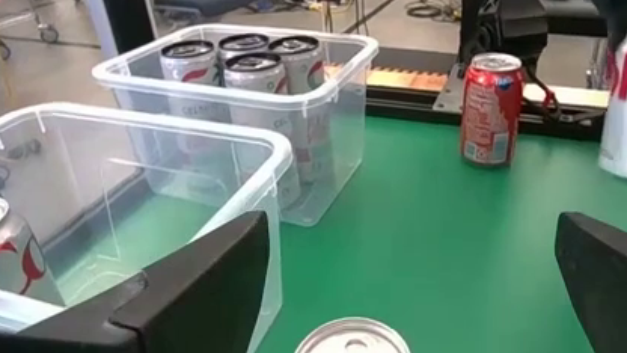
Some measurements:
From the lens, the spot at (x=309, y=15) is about 375.8 centimetres away.
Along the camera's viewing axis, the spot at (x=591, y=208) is 47.3 centimetres out.
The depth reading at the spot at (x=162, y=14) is 294.2 centimetres.
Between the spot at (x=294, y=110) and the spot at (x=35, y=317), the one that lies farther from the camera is the spot at (x=294, y=110).
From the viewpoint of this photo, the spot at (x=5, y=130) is 40.9 centimetres away.
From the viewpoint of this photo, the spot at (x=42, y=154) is 44.1 centimetres away.
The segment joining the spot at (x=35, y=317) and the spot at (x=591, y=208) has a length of 47.4 centimetres.
